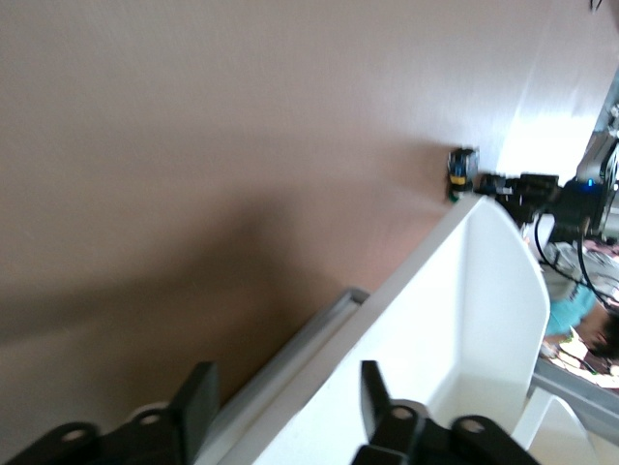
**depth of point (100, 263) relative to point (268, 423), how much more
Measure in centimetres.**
6.7

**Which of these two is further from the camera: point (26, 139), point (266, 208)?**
point (266, 208)

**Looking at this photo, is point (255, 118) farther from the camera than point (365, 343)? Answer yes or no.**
yes

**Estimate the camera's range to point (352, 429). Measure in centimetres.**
26.8

